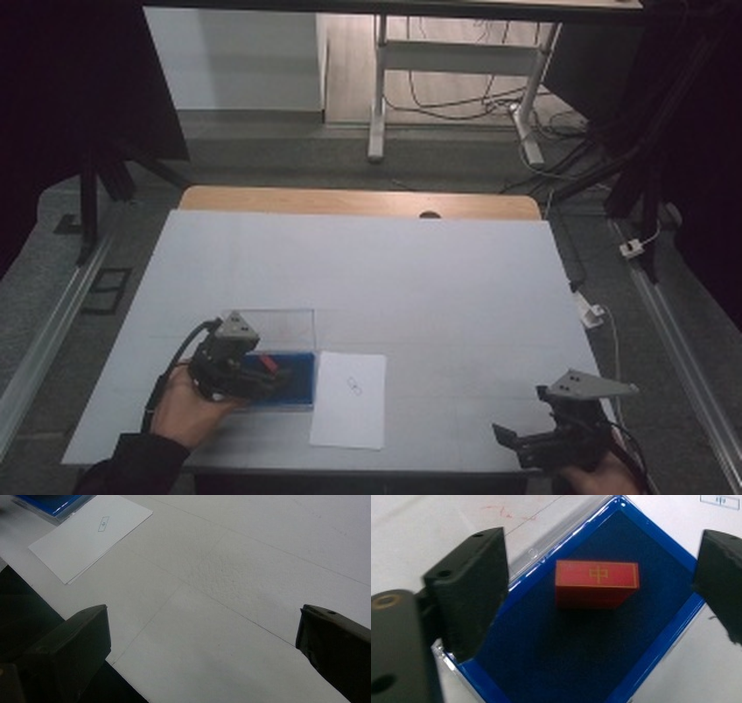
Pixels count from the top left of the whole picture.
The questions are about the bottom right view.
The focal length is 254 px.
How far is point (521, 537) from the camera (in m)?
0.162
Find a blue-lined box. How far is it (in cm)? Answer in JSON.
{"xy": [641, 660], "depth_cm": 12.7}
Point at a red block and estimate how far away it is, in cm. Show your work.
Position in the image: (598, 583)
Edge pixels: (555, 584), (638, 584)
Size in pixels = 638 − 555 = 83 px
Physical size ≈ 3.2 cm
Depth = focal length × physical size ÷ size in pixels = 254 × 3.2 ÷ 83 = 9.8 cm
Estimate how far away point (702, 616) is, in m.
0.153
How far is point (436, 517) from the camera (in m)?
0.161
